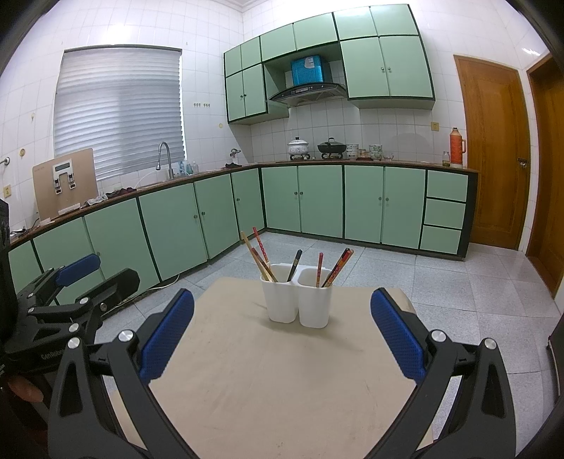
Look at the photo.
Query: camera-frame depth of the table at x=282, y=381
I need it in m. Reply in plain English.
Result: Measured from the camera, the table at x=282, y=381 is 0.32 m away.
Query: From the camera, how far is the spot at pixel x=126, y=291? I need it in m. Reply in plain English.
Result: Judging by eye, the spot at pixel x=126, y=291 is 0.11 m from the camera.
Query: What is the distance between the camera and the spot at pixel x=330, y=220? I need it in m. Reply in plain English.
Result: Seen from the camera, the spot at pixel x=330, y=220 lies at a depth of 2.04 m.
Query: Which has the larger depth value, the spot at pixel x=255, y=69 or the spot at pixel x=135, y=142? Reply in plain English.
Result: In this photo, of the spot at pixel x=255, y=69 and the spot at pixel x=135, y=142, the more distant one is the spot at pixel x=255, y=69.
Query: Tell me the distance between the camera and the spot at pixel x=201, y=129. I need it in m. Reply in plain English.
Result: The spot at pixel x=201, y=129 is at a depth of 2.15 m.
